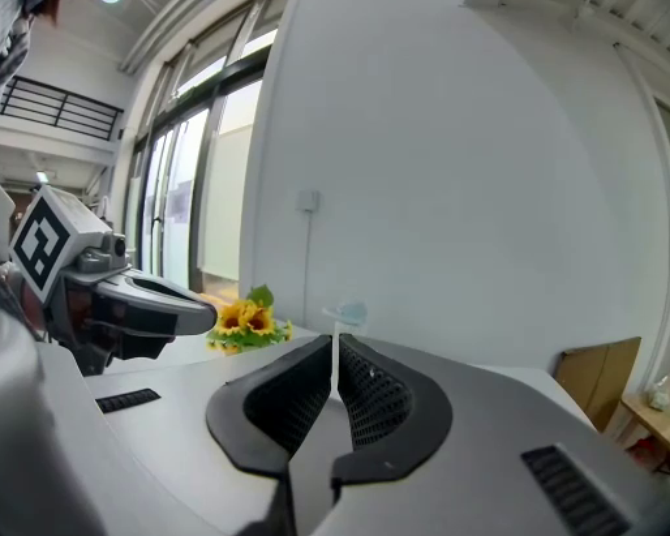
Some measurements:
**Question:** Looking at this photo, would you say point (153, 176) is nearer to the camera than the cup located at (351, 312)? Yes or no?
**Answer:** no

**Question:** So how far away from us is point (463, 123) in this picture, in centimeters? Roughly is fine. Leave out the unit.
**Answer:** 53

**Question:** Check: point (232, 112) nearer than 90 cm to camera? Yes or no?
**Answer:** no

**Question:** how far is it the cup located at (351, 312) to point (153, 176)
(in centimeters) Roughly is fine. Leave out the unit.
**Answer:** 323

